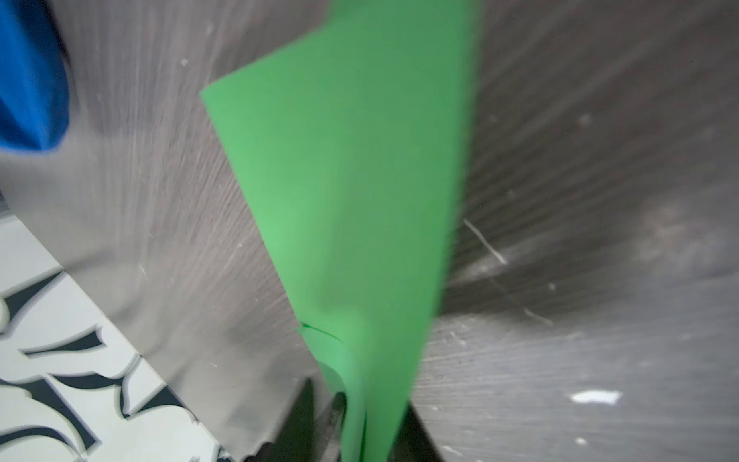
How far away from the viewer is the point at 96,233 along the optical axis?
0.270 meters

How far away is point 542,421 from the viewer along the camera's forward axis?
3.88 inches

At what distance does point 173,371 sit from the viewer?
42.5 centimetres

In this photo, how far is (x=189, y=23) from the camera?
92 millimetres

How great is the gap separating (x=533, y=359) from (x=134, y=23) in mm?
188

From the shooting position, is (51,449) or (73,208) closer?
(73,208)

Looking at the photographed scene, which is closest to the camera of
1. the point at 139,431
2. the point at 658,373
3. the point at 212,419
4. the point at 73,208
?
the point at 658,373

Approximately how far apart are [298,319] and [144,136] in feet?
0.410

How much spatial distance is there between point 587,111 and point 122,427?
0.833 metres

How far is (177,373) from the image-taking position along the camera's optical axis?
0.414 metres

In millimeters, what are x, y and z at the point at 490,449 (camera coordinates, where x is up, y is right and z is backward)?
(-89, 52, -120)

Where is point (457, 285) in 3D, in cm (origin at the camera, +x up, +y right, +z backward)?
(-1.7, 2.8, -9.0)

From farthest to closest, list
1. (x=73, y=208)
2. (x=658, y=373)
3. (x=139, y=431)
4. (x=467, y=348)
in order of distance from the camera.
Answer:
(x=139, y=431)
(x=73, y=208)
(x=467, y=348)
(x=658, y=373)

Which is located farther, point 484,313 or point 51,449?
point 51,449

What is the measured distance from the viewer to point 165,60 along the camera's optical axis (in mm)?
105

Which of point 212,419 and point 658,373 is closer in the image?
point 658,373

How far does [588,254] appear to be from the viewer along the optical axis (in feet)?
0.224

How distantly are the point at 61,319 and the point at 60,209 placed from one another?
39.8 centimetres

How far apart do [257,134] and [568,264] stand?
0.102 m

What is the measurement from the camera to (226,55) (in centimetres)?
9.0

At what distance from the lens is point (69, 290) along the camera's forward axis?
1.749 ft

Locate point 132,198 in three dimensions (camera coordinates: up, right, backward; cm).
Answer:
(2.2, -17.0, -18.3)

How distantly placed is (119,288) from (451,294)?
0.445 m
